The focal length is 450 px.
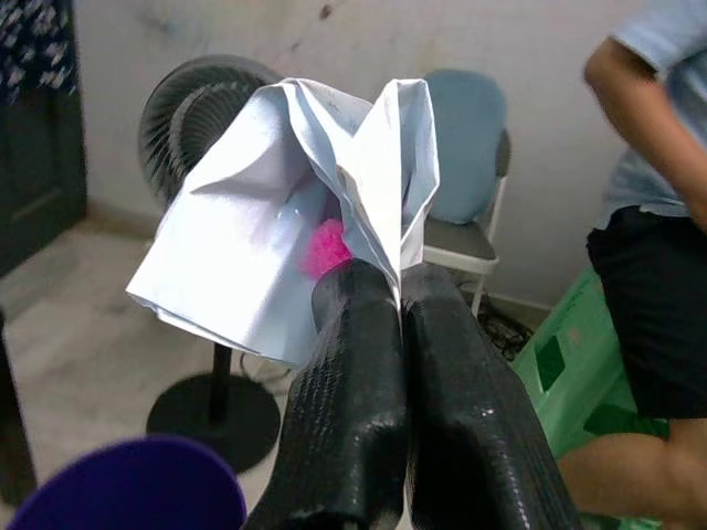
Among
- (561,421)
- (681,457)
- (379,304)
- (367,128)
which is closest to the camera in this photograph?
(379,304)

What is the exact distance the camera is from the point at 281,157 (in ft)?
0.367

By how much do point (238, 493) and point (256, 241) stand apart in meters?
0.609

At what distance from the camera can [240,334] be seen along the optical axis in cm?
10.7

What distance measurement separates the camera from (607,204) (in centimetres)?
86.0

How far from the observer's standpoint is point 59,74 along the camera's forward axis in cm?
117.2

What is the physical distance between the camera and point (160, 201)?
0.653m

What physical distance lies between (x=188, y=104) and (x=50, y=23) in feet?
2.700

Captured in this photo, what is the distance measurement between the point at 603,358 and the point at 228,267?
899mm

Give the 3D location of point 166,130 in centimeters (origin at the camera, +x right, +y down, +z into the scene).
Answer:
(-25.7, -18.2, 62.5)

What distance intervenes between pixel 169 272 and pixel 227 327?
0.018m

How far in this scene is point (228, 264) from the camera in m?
0.110

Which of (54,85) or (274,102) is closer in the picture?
(274,102)

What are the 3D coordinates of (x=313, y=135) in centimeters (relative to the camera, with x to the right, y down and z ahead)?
(-0.9, -2.9, 10.3)

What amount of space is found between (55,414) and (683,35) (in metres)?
1.319

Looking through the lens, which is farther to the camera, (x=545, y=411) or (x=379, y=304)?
(x=545, y=411)

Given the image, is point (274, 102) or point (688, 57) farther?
point (688, 57)

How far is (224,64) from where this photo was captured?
1.942 ft

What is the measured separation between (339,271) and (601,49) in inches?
34.36

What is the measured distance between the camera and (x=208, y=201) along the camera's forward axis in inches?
4.22

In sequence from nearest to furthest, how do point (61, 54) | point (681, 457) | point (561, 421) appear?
point (681, 457), point (561, 421), point (61, 54)

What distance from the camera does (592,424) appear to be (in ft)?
2.877

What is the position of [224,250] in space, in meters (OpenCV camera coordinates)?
(-0.031, -0.003, 0.109)
